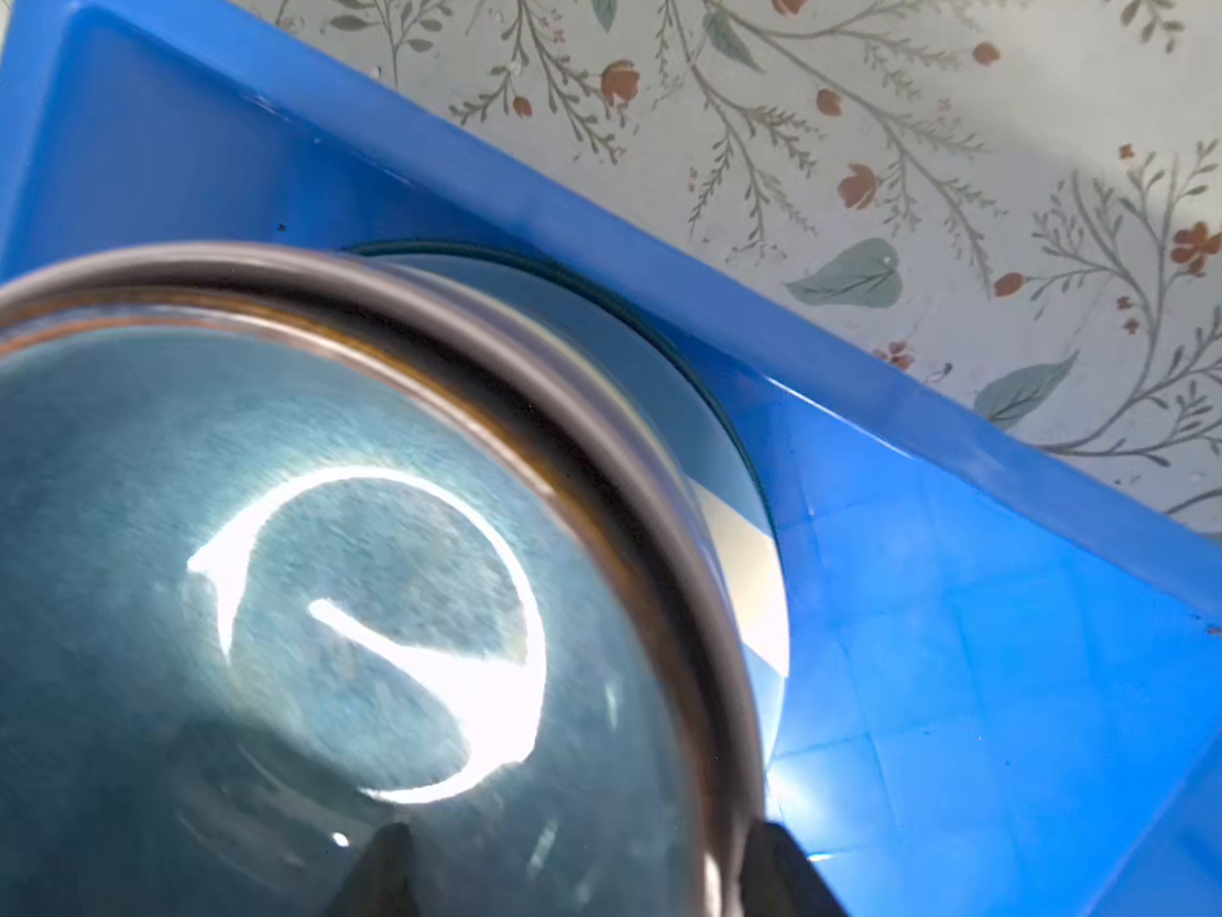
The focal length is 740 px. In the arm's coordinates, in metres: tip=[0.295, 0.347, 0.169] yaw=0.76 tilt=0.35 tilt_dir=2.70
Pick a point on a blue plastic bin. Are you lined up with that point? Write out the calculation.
Blue plastic bin: at (1213, 860)
Where the gripper would land: (637, 538)
Offset right in the image ≈ 0.170 m
Offset up in the image ≈ -0.079 m
Image right, in the arm's axes = (cos(yaw), sin(yaw)) = (cos(0.76), sin(0.76)) = (0.725, 0.689)
Image up, in the arm's axes = (-sin(yaw), cos(yaw)) = (-0.689, 0.725)
Move = offset right × image right + offset up × image up = 0.170 × (0.725, 0.689) + (-0.079) × (-0.689, 0.725) = (0.178, 0.060) m
Goal = tip + move = (0.295, 0.347) + (0.178, 0.060) = (0.473, 0.407) m
Length of the move = √(0.178² + 0.060²) = 0.188 m
Lined up (within 0.02 m)? 0.188 ≥ 0.02, so no
